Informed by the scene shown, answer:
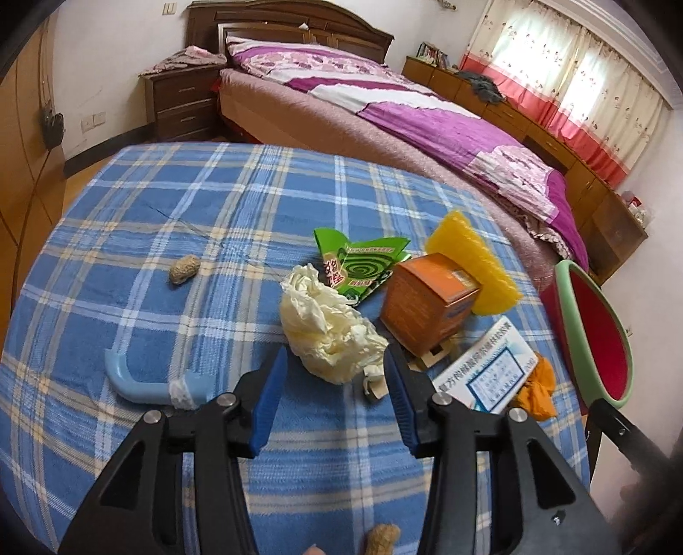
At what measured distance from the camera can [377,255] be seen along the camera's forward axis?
0.200 metres

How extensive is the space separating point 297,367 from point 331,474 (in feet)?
0.223

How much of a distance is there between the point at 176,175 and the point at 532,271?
0.777 metres

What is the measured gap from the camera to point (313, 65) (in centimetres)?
122.3

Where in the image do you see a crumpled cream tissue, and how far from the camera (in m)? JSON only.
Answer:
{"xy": [329, 329], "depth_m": 0.123}

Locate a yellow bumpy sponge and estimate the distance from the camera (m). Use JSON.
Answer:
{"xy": [474, 265], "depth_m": 0.154}

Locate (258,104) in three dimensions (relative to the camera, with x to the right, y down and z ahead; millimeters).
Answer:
(-372, -825, 972)

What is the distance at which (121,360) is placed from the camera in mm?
116

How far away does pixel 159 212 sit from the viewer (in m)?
0.193

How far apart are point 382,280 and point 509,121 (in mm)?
3072

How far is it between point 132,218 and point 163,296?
102 mm

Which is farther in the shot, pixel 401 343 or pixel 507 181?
pixel 507 181

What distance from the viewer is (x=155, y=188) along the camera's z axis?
21.0cm

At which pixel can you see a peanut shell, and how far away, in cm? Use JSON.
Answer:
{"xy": [185, 268], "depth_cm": 15.8}

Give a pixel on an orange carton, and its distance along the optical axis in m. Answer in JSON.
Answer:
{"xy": [427, 308], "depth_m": 0.145}

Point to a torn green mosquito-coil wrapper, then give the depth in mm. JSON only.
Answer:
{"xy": [363, 265], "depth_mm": 199}

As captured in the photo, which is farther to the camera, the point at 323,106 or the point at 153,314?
the point at 323,106

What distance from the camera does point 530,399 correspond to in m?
0.146

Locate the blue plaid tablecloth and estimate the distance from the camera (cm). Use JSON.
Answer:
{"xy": [179, 205], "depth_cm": 20.4}

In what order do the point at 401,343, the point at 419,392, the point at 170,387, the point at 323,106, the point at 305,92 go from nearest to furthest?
the point at 419,392
the point at 170,387
the point at 401,343
the point at 323,106
the point at 305,92

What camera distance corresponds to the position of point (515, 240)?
0.571 metres

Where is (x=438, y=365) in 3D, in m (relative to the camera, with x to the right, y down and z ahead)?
(0.072, 0.061, 0.175)

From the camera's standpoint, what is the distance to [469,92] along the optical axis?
2090 mm
